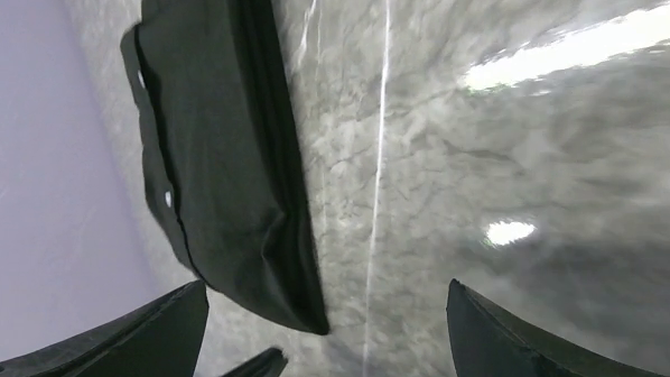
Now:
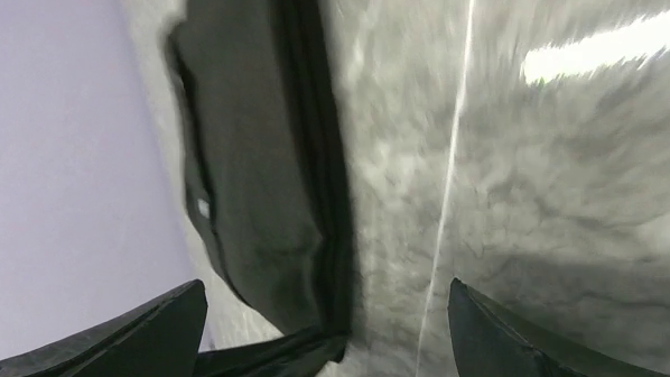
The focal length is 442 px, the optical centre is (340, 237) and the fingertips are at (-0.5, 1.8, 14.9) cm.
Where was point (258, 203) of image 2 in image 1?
[222, 187]
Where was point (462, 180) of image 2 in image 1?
[390, 135]
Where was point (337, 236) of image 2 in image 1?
[296, 212]
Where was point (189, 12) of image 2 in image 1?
[144, 15]
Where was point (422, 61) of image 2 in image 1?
[355, 41]
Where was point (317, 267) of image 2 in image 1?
[278, 241]
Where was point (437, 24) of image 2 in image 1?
[364, 11]
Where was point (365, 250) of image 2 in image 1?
[318, 215]
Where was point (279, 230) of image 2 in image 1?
[243, 214]
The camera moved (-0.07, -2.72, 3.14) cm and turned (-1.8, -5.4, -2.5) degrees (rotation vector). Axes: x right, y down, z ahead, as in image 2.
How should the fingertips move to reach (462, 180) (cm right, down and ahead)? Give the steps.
In image 1: (390, 135)
Lens distortion: small
Corrected for the turn = (390, 135) rotated by (1.8, 5.4, 2.5) degrees = (438, 122)
Disparity in y = 122 − 180 = -58 px
Pixels from centre = 122 − 237 = -115 px
Depth = (focal length × move down − pixels from centre × move ahead) / disparity = (442 × (-2.72) − (-115) × 3.14) / (-58) = (-1202.24 − (-361.1)) / (-58) = -841.14 / (-58) = 14.5 cm
Right of the camera = (x − centre x) × depth / focal length = (462 − 340) × 14.5 / 442 = 4.0 cm
Down from the camera = (y − centre y) × depth / focal length = (180 − 237) × 14.5 / 442 = -1.9 cm
Offset = (right, down, depth) − fingertips = (4.0, -1.9, 14.5) − (-0.5, 1.8, 14.9) = (4.5, -3.7, -0.4) cm
If I closed now, would that point be between the fingertips? no
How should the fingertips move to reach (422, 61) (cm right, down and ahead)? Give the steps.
In image 1: (355, 41)
Lens distortion: small
Corrected for the turn = (355, 41) rotated by (1.8, 5.4, 2.5) degrees = (407, 24)
Disparity in y = 24 − 61 = -37 px
Pixels from centre = 24 − 237 = -213 px
Depth = (focal length × move down − pixels from centre × move ahead) / disparity = (442 × (-2.72) − (-213) × 3.14) / (-37) = (-1202.24 − (-668.82)) / (-37) = -533.42 / (-37) = 14.4 cm
Right of the camera = (x − centre x) × depth / focal length = (422 − 340) × 14.4 / 442 = 2.7 cm
Down from the camera = (y − centre y) × depth / focal length = (61 − 237) × 14.4 / 442 = -5.7 cm
Offset = (right, down, depth) − fingertips = (2.7, -5.7, 14.4) − (-0.5, 1.8, 14.9) = (3.2, -7.5, -0.5) cm
If I closed now, would that point be between the fingertips? no
